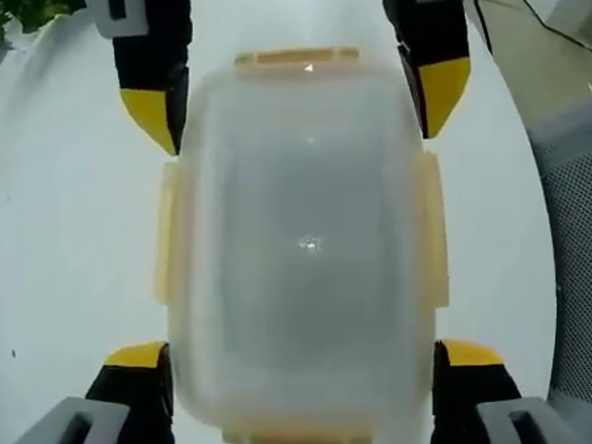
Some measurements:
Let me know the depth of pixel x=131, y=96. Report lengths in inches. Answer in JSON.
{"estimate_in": 3.5}
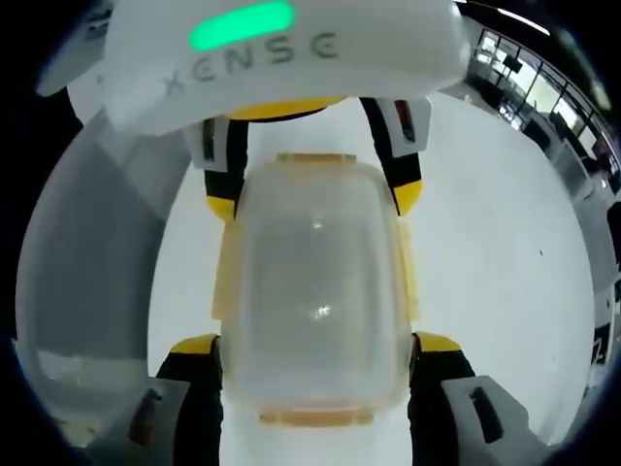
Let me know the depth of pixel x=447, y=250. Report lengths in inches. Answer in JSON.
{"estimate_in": 7.7}
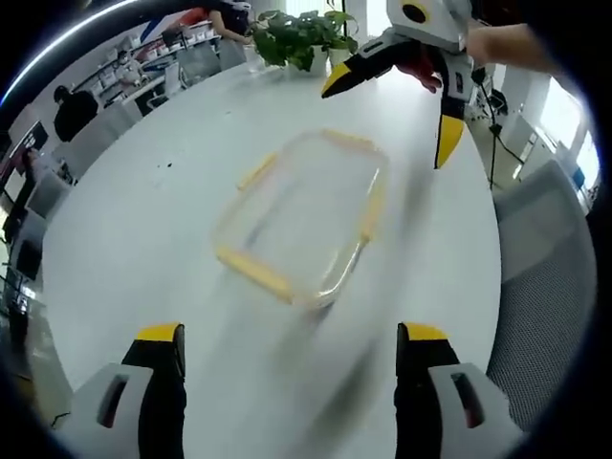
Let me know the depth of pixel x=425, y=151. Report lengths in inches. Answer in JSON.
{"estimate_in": 11.7}
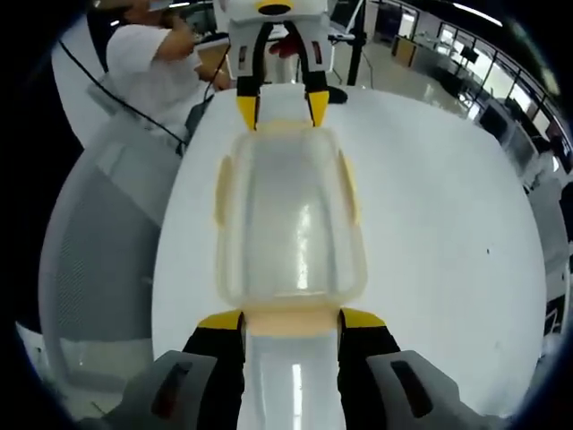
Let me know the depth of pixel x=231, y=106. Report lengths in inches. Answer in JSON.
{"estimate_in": 14.9}
